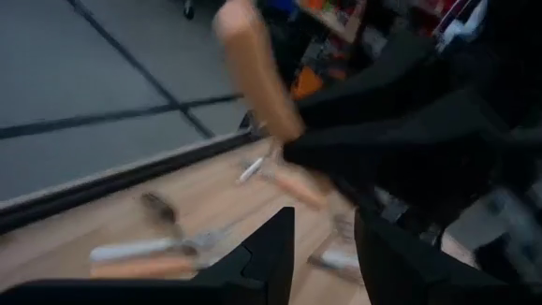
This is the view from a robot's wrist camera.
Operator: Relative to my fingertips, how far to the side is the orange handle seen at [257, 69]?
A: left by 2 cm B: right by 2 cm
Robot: A: left by 2 cm
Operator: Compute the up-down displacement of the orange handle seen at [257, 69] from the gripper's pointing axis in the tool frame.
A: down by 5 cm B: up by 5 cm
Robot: B: up by 5 cm
